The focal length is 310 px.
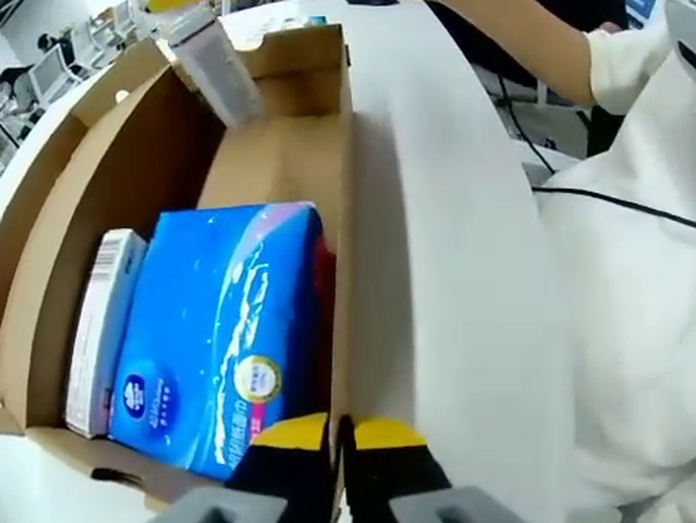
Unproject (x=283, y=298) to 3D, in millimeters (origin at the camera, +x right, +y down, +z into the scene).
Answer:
(-28, 16, 132)

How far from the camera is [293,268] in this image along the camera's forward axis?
0.456ft

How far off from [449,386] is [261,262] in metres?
0.127

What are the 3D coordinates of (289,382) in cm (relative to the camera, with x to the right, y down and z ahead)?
(-2.4, 5.0, 12.0)

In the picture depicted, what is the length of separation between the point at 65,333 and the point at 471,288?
0.251 m

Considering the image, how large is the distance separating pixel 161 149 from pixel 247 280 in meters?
0.159

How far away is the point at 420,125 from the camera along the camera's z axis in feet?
0.871

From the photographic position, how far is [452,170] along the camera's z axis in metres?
0.239

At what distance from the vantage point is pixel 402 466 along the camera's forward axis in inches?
2.71

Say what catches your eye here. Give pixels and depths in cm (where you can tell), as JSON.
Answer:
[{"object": "black cable", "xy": [664, 214]}, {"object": "open cardboard shoe box", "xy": [37, 252]}, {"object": "slim white carton", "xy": [97, 338], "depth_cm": 11.8}, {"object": "blue soft tissue pack", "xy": [224, 335], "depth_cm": 12.2}]

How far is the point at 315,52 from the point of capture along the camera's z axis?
0.686ft

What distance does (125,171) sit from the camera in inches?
6.60

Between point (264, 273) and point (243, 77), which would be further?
point (243, 77)

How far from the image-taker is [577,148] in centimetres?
100.6

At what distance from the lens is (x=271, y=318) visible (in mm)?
127

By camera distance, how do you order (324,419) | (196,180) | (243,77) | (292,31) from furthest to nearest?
(196,180), (292,31), (243,77), (324,419)

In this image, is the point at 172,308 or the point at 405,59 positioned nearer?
the point at 172,308

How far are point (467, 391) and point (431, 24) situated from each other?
53.5 cm
